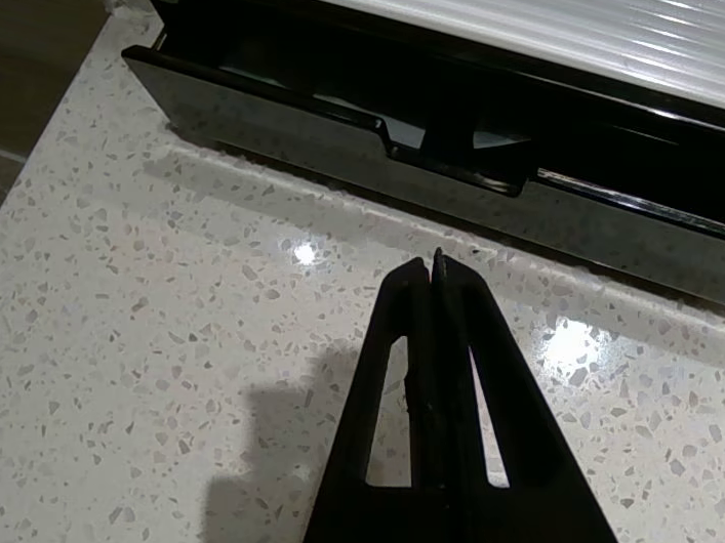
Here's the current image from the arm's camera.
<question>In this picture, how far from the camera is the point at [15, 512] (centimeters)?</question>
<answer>About 22.0 cm</answer>
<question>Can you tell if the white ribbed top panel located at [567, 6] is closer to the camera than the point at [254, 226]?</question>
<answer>Yes</answer>
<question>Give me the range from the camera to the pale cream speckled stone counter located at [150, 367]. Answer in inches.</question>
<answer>About 9.1 in</answer>
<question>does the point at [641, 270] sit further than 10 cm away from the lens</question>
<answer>Yes</answer>
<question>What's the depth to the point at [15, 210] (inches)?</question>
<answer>About 10.2 in</answer>
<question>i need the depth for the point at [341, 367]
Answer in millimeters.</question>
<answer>About 226 mm</answer>
